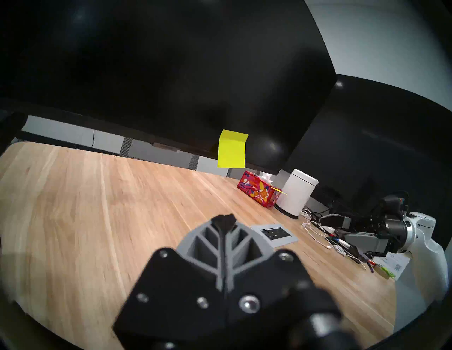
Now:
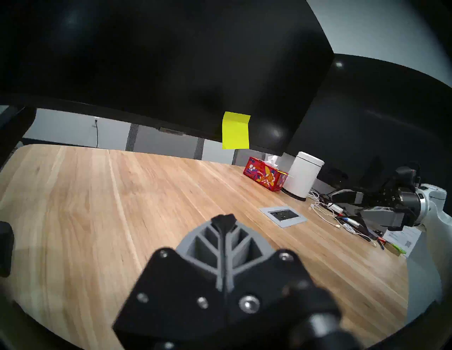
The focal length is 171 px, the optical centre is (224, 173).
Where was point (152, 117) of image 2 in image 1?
[146, 131]
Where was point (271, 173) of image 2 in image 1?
[265, 189]
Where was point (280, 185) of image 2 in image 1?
[273, 202]
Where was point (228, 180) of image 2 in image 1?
[221, 193]
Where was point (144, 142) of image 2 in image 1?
[139, 148]
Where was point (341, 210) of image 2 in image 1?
[333, 230]
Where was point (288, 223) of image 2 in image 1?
[278, 243]
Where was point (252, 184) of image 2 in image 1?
[245, 199]
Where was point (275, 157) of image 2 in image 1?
[270, 175]
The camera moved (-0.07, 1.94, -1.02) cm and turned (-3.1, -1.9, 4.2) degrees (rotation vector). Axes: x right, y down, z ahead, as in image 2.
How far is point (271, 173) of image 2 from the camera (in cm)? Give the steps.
Same point in image 1: (265, 189)
Lens distortion: small
Corrected for the turn = (265, 189) rotated by (3.1, 1.9, -4.2) degrees = (272, 177)
Shift in y = 177 - 173 = 4 px, too small to triangulate
Depth ≈ 96.6 cm
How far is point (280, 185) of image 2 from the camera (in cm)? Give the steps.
Same point in image 1: (273, 202)
Lens distortion: small
Corrected for the turn = (273, 202) rotated by (3.1, 1.9, -4.2) degrees = (280, 189)
Shift in y = 189 - 185 = 4 px, too small to triangulate
Depth ≈ 100.5 cm
